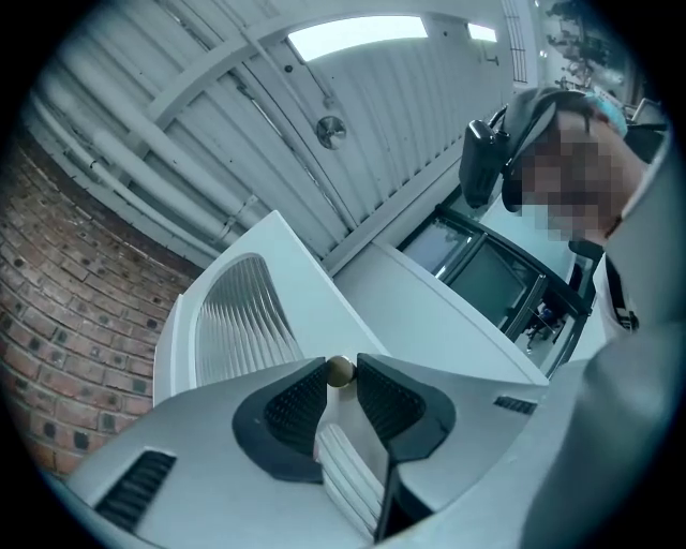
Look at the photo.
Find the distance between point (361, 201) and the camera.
Maybe 164.2 centimeters.
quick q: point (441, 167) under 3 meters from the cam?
yes
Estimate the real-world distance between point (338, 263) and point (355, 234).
Close to 38.9 centimeters.
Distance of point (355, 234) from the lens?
Approximately 178.3 centimeters.
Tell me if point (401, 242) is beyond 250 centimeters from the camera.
no
